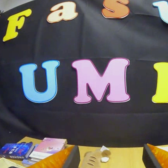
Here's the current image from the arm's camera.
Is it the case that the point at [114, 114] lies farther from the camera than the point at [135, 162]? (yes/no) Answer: yes
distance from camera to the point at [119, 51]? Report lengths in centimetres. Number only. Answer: 75.3
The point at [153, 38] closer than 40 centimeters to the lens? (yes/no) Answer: no
